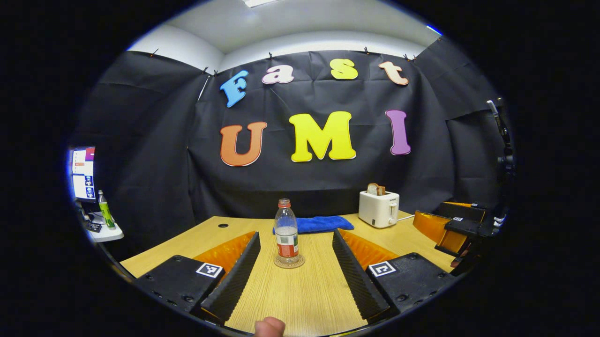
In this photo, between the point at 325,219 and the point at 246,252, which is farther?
the point at 325,219

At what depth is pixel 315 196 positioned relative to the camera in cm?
73.6

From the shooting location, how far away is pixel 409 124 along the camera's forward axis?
684 mm

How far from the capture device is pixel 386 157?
724 millimetres

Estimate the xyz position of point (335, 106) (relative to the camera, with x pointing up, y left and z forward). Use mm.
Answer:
(437, -214, 771)

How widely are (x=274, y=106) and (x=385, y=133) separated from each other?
0.67m

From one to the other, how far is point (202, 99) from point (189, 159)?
0.54 metres

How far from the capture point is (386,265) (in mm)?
64

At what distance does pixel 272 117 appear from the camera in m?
0.81

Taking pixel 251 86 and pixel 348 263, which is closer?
pixel 348 263

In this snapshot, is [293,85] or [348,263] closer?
[348,263]

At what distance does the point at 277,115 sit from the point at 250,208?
61.5 cm

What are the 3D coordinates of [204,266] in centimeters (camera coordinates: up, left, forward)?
(-6.8, 6.0, 6.2)

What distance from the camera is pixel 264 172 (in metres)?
0.77

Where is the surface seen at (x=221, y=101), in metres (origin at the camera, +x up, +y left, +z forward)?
(0.571, 0.546, 0.845)

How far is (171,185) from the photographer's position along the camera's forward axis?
61.7cm

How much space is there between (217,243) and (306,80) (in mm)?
1080

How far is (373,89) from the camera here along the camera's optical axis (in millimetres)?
750

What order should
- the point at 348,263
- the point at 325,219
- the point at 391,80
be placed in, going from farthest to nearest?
the point at 391,80 → the point at 325,219 → the point at 348,263

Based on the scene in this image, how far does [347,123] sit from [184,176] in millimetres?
1005

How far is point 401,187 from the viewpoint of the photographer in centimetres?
70.3

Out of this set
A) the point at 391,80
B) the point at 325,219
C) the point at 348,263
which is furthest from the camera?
the point at 391,80

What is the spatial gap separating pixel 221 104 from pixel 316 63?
2.419 feet
